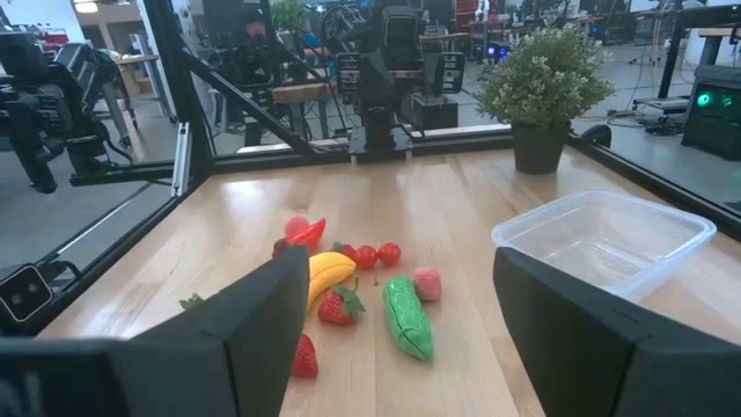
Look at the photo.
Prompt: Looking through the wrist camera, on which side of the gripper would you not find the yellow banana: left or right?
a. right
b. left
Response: a.

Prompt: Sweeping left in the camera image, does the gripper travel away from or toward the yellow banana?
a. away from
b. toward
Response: b.

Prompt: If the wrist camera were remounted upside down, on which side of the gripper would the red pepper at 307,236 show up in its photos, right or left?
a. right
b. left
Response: a.

